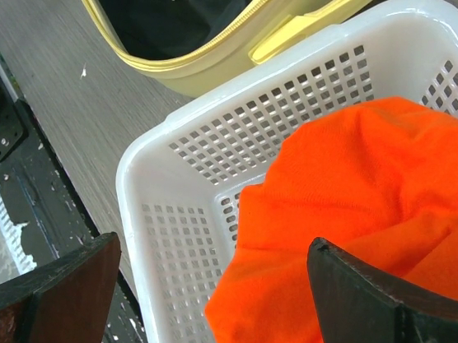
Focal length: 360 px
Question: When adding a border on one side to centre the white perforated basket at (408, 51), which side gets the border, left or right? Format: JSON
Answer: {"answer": "right"}

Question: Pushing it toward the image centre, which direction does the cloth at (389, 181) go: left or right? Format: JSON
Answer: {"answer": "left"}

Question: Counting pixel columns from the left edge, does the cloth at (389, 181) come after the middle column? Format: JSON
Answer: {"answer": "yes"}

